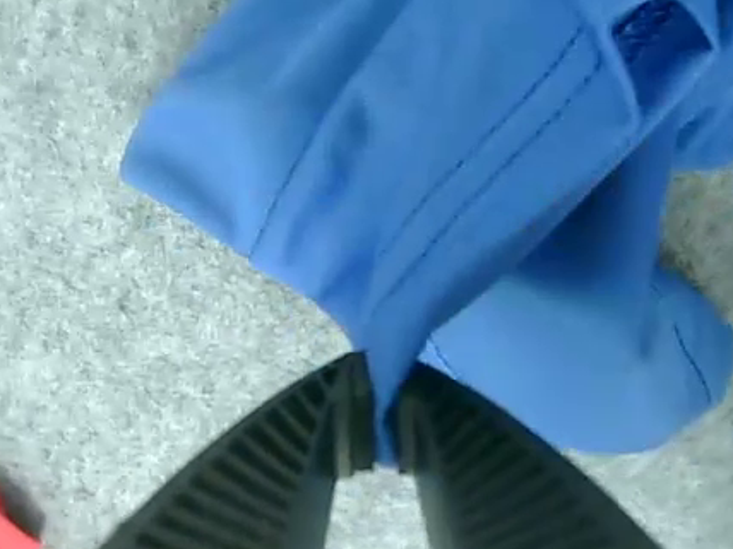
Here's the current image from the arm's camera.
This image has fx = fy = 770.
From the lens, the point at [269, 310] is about 24 centimetres away.
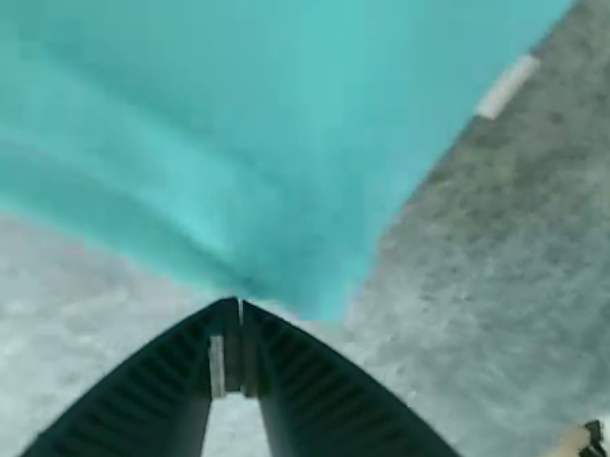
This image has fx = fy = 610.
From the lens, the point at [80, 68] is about 10 centimetres away.
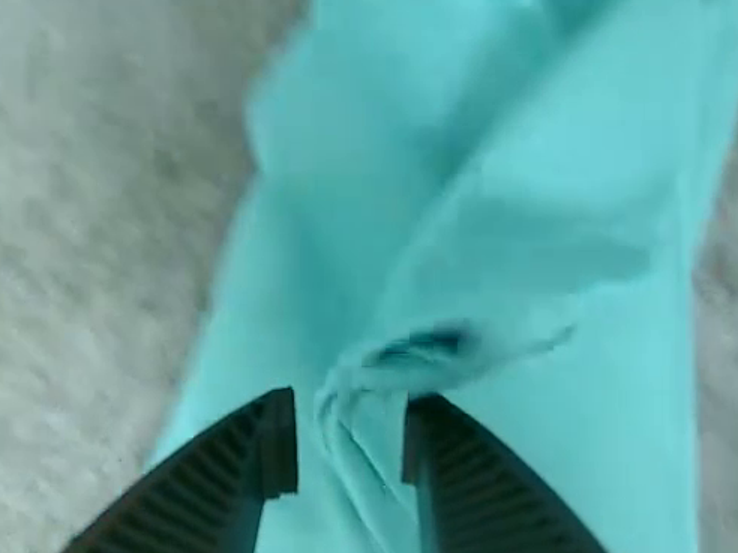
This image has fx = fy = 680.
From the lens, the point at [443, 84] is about 15 centimetres away.
